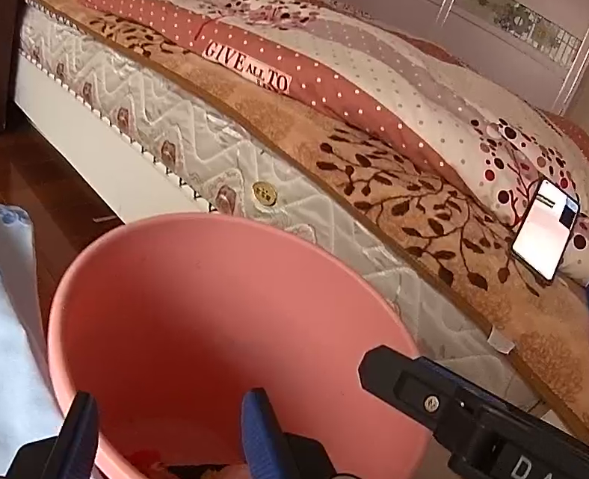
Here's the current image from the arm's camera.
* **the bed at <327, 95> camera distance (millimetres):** 652
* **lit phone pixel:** <547, 229>
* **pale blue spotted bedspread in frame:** No
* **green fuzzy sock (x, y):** Green fuzzy sock not visible
